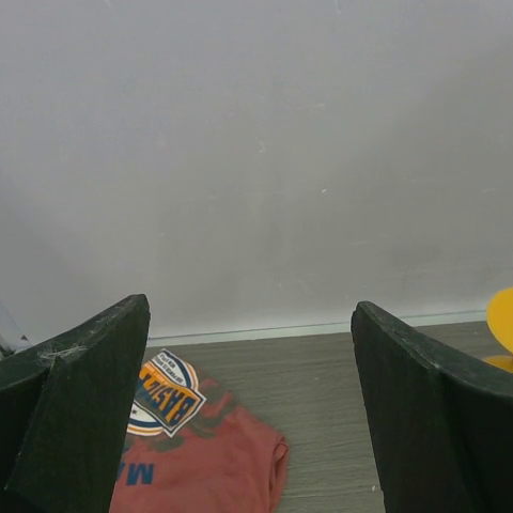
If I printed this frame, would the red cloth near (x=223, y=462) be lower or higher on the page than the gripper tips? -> lower
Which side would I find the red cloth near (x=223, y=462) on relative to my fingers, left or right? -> left
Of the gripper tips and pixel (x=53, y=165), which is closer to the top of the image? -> pixel (x=53, y=165)
